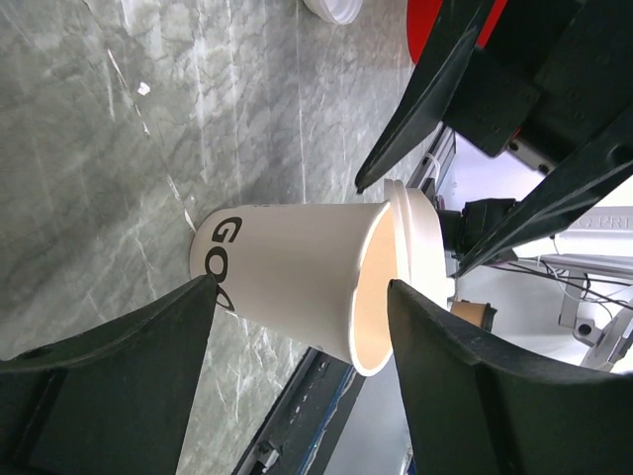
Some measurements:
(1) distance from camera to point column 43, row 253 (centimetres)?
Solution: 15.6
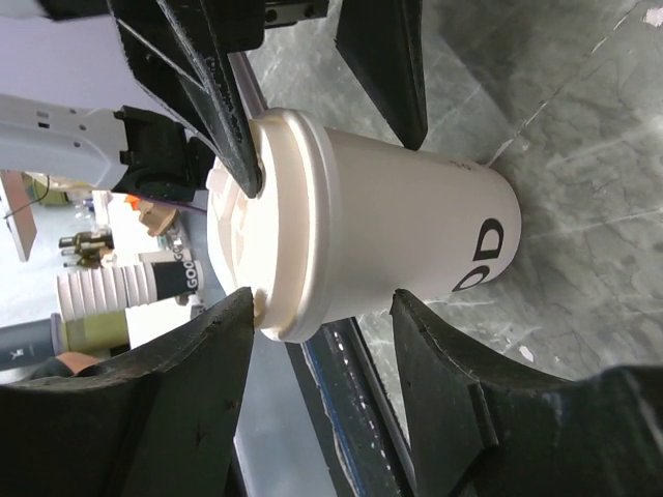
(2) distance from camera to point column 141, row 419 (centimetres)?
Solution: 6.3
